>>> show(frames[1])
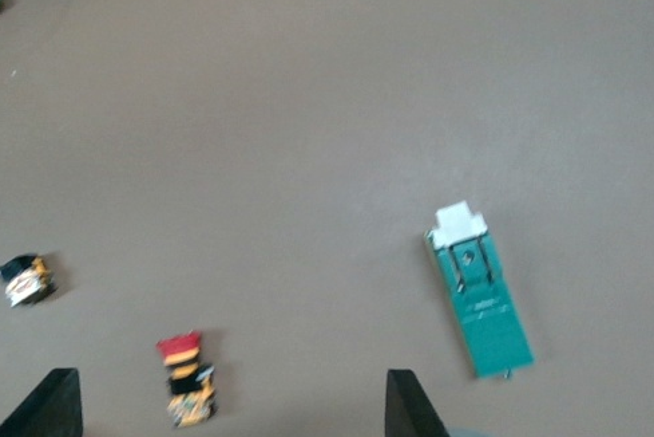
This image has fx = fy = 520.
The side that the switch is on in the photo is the right.
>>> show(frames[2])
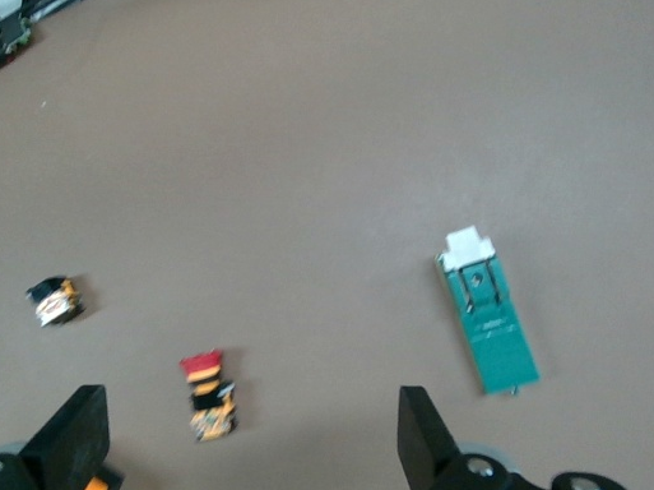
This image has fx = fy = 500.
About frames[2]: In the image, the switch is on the right.
